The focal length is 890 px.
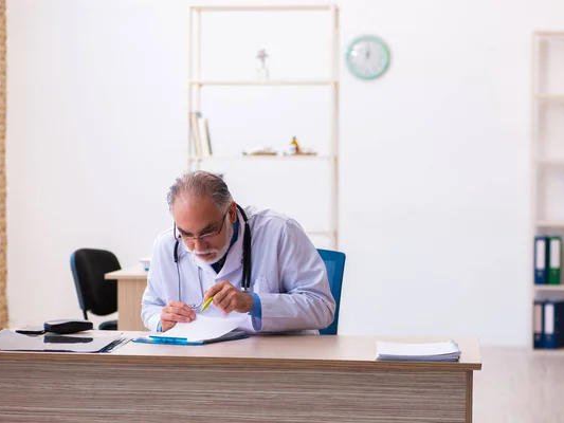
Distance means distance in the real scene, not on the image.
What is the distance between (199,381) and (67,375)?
14.0 inches

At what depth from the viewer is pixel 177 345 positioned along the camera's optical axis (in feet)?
8.20

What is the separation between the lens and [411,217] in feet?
20.8

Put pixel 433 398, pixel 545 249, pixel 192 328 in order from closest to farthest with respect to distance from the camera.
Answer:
pixel 433 398 → pixel 192 328 → pixel 545 249

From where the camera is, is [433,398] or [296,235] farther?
[296,235]

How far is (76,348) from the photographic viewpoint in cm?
241

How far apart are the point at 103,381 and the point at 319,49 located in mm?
4457

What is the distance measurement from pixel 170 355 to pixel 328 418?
44cm

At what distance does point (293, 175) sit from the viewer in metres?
6.42

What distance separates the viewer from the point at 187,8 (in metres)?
5.92

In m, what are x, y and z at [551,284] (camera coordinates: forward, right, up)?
(6.05, 1.84, -0.50)

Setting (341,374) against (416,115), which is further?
(416,115)

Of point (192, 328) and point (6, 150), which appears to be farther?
point (6, 150)

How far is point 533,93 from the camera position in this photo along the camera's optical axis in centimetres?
605

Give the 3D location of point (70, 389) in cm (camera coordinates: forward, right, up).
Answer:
(235, -56, -47)

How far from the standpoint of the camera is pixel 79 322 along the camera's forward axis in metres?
2.79

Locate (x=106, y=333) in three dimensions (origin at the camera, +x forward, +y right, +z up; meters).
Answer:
(2.76, -0.54, -0.38)

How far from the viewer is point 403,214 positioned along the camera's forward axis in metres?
6.36

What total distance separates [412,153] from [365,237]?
2.24 ft

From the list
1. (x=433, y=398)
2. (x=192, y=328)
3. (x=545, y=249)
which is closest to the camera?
(x=433, y=398)

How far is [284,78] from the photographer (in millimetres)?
6399

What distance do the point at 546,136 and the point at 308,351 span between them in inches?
172

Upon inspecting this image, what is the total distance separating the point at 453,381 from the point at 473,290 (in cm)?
420
